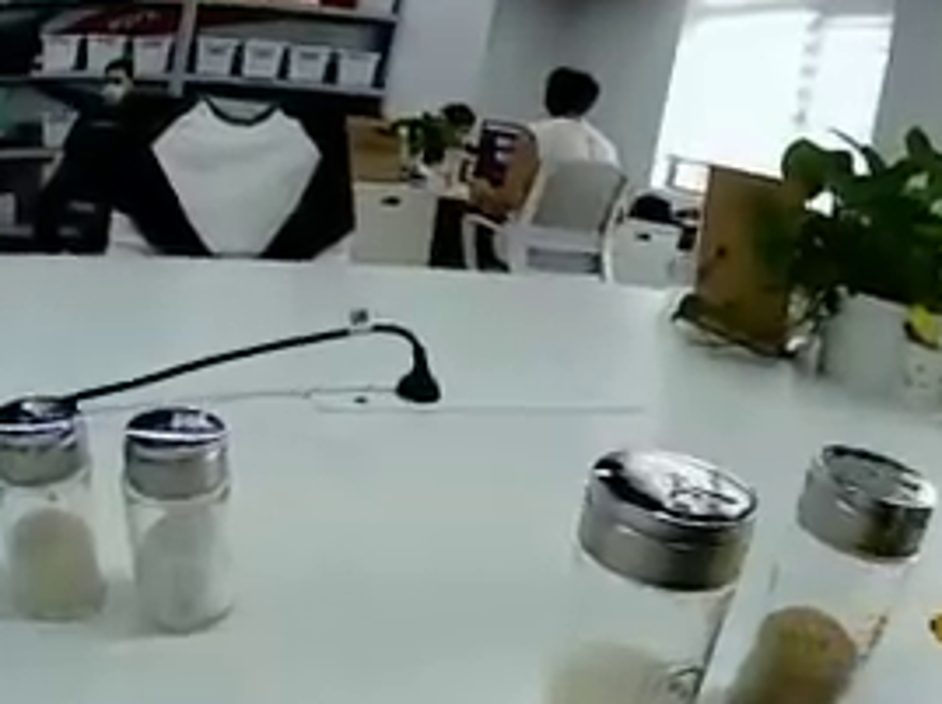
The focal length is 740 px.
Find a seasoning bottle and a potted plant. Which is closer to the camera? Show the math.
Seasoning bottle: at (660, 516), depth ≈ 20.3 cm
Potted plant: at (887, 246), depth ≈ 85.6 cm
Compare the depths: 20.3 < 85.6
Closer: seasoning bottle
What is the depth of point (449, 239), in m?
2.97
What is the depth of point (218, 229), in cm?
113.0
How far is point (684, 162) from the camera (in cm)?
400.3
